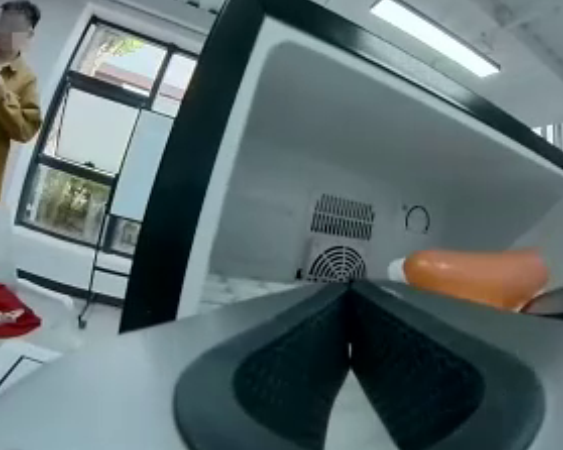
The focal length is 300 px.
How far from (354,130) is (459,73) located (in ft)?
11.67

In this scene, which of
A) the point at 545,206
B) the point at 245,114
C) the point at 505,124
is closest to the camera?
the point at 245,114

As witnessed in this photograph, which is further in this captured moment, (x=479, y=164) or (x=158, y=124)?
(x=158, y=124)

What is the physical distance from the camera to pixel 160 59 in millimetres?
3151

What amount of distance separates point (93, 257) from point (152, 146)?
4.301 feet

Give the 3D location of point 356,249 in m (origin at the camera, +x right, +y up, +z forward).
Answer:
(0.097, -0.034, 0.405)

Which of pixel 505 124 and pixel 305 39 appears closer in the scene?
pixel 305 39

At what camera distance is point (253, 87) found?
0.13 meters

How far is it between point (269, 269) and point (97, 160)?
137.46 inches

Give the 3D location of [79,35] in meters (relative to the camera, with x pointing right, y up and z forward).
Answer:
(-2.353, 1.895, 2.745)

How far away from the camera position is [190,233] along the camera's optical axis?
13.0cm

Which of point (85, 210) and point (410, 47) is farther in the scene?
point (85, 210)

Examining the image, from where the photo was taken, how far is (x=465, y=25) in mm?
1916

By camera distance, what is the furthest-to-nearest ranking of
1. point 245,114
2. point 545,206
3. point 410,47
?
point 410,47, point 545,206, point 245,114

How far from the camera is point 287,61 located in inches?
6.13

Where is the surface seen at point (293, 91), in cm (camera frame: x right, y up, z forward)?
(0.6, 9.0, 19.4)

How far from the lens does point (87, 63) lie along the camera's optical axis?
9.674 ft

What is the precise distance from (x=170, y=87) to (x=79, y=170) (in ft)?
4.37

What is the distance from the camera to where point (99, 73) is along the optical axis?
3011mm

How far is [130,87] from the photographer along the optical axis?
3.12 meters

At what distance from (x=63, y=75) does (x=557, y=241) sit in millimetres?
4038

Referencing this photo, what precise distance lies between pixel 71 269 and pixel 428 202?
3486 mm

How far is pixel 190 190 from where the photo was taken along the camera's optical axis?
128mm
